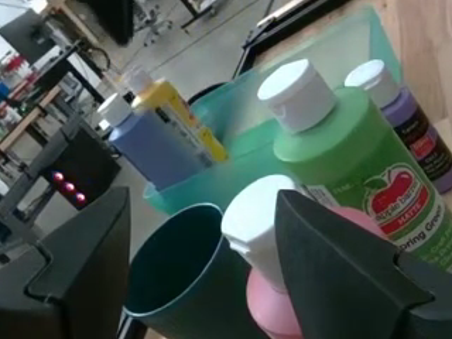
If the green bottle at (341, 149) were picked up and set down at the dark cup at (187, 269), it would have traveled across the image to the left.
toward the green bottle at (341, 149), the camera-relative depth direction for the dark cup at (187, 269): closer
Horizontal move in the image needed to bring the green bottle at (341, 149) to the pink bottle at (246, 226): left.
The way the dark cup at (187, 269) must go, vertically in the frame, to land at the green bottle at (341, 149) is up.
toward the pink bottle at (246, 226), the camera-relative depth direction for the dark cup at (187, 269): closer
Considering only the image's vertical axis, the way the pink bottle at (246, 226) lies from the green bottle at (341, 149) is down.
